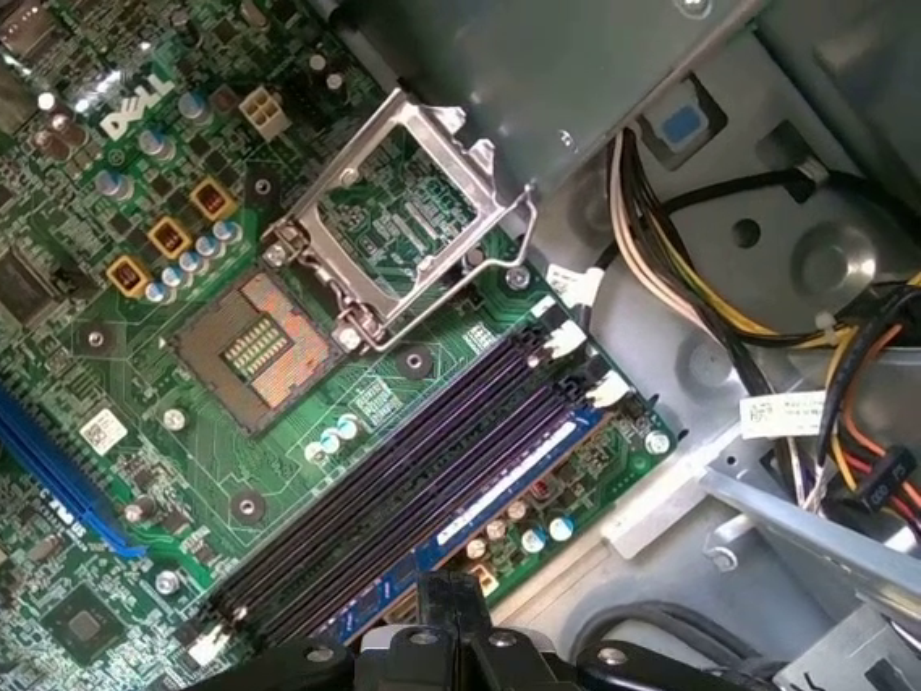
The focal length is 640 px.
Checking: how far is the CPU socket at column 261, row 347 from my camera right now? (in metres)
0.212 m

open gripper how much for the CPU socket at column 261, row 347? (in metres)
0.040 m

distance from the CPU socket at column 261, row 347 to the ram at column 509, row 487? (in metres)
0.093 m

